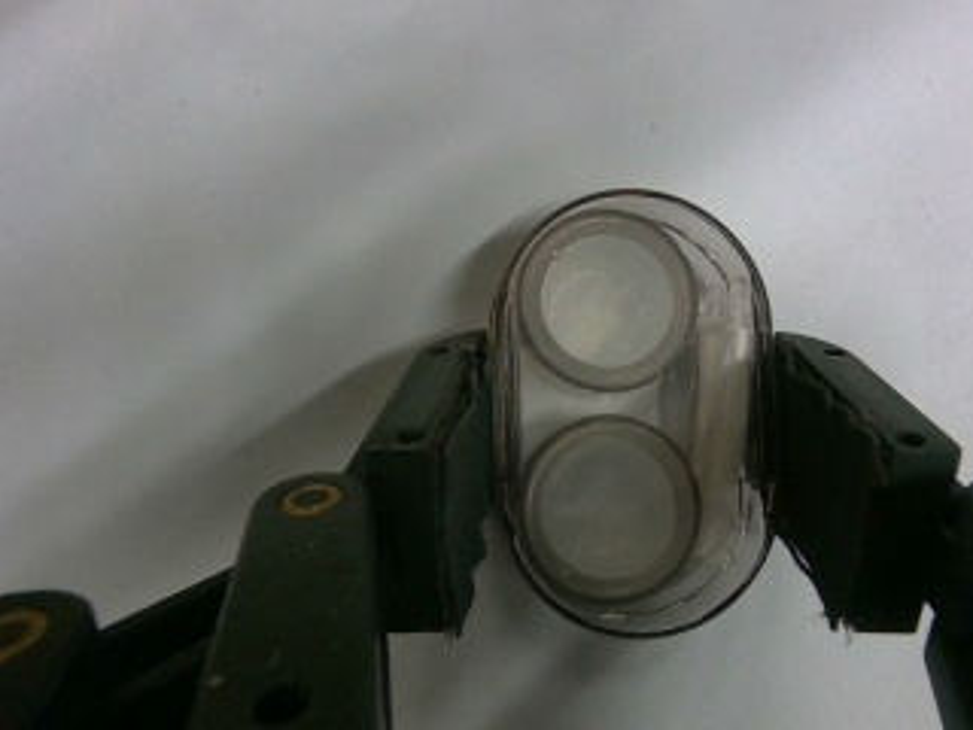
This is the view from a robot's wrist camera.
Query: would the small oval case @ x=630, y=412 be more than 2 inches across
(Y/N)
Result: N
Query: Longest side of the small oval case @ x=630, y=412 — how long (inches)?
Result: I make the small oval case @ x=630, y=412 about 2.3 inches.
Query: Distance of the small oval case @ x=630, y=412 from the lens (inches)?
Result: Somewhere near 3.4 inches.
